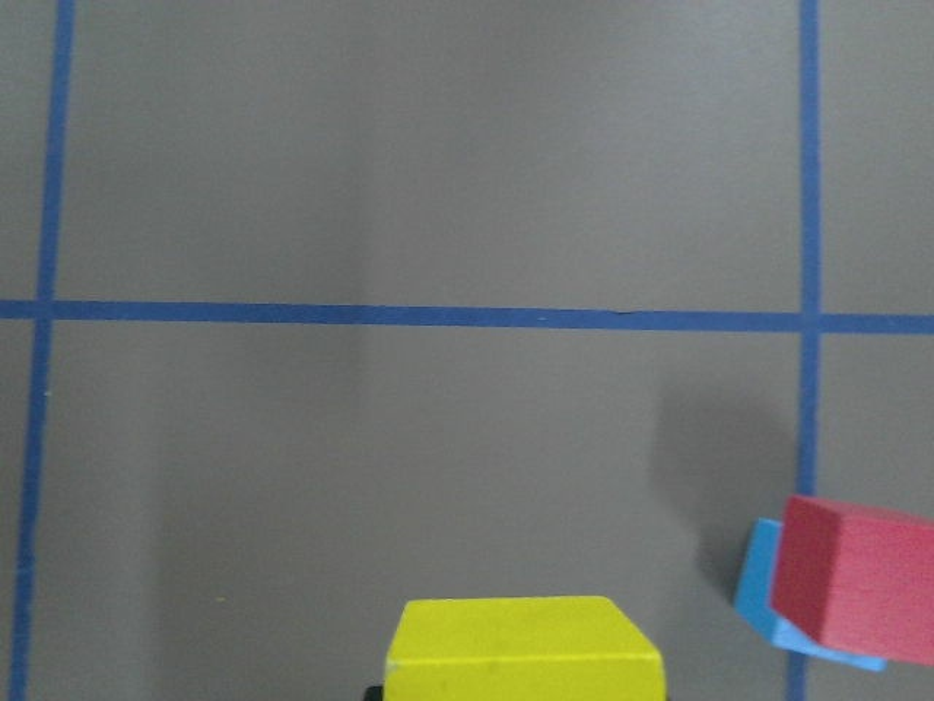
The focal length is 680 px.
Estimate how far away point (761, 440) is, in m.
0.348
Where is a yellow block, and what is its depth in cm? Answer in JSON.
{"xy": [543, 649], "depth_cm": 14.1}
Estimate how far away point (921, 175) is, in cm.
34.9
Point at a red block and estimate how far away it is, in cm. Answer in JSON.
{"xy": [854, 570], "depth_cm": 26.5}
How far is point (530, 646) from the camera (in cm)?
14.2
